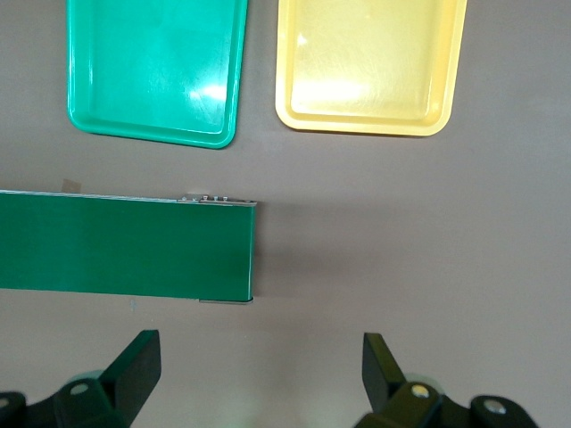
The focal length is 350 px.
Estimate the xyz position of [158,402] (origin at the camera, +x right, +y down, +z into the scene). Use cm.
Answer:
(-24.4, 35.3, 64.6)

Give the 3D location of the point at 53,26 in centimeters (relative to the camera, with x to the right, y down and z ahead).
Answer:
(-35.2, -28.4, 51.3)

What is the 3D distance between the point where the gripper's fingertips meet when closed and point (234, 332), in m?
0.484

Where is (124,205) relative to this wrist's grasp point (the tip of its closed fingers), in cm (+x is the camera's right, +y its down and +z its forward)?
(-22.7, -7.4, 33.6)

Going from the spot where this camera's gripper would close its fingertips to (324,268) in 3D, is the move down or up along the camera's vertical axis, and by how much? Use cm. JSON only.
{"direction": "down", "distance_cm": 3.2}

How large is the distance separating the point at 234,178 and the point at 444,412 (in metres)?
0.495

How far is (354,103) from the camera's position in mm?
538

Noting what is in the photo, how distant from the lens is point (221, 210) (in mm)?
505

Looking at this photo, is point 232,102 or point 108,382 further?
point 232,102

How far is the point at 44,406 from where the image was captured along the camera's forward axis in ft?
0.342

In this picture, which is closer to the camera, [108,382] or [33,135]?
[108,382]

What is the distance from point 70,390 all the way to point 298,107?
49.5 cm

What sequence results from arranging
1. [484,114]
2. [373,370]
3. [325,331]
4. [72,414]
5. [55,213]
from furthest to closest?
[325,331] > [484,114] > [55,213] > [373,370] > [72,414]

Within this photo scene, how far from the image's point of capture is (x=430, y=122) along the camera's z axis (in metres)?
0.531

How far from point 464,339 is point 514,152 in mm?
337

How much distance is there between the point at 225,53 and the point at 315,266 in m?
0.368

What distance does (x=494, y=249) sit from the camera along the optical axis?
0.588 meters

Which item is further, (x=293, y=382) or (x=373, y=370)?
(x=293, y=382)

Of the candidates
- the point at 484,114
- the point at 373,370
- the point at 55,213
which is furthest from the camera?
the point at 484,114

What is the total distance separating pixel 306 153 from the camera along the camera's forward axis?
554mm

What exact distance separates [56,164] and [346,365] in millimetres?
606

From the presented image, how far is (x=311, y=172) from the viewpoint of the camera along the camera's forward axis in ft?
1.836

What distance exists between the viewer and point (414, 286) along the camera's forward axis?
1.971 ft

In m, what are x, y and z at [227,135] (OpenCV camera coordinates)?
(-0.093, -0.124, 0.530)

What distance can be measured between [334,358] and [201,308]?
0.257 meters

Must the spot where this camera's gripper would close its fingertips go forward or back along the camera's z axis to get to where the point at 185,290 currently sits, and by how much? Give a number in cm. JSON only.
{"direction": "forward", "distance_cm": 36.2}

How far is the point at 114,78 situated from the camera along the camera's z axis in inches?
20.77
